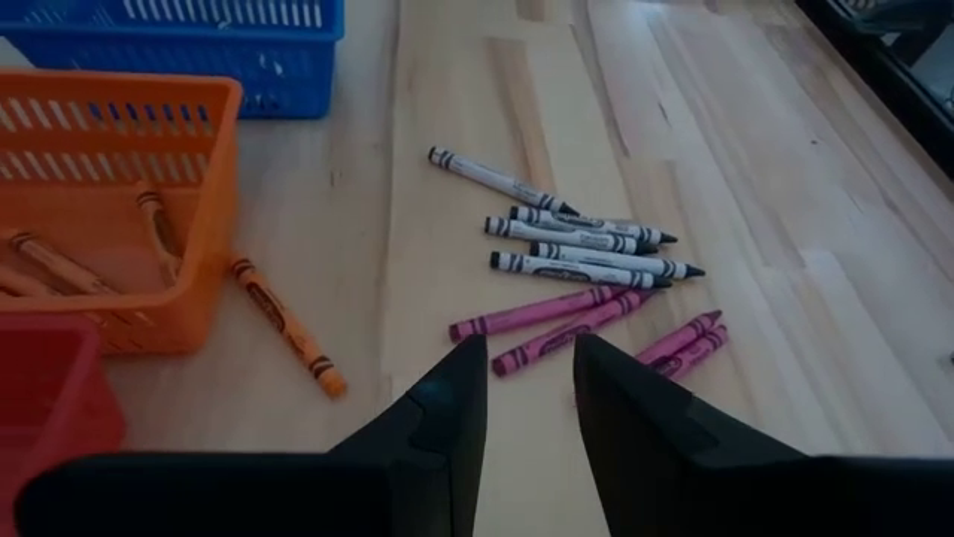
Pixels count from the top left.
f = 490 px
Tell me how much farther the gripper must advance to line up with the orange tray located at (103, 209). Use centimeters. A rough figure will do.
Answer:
12 cm.
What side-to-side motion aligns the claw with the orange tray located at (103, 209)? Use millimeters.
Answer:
Left by 187 mm.
